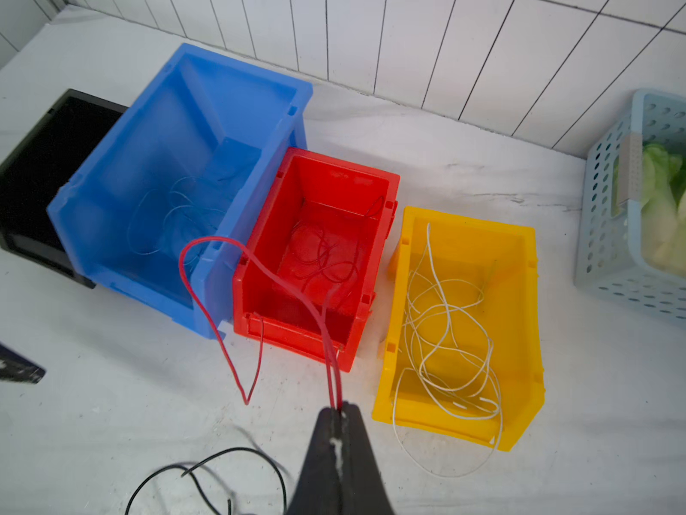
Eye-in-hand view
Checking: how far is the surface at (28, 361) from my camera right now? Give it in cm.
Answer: It's about 19.7 centimeters away.
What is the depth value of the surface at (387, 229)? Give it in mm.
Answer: Its depth is about 271 millimeters.
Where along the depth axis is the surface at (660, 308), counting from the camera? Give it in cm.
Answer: Maybe 29.5 centimeters.
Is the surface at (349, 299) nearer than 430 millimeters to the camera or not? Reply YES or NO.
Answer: YES
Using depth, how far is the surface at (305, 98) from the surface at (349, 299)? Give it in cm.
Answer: I'd say 19.8 centimeters.
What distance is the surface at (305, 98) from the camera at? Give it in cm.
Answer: The camera is 28.0 centimeters from the surface at (305, 98).
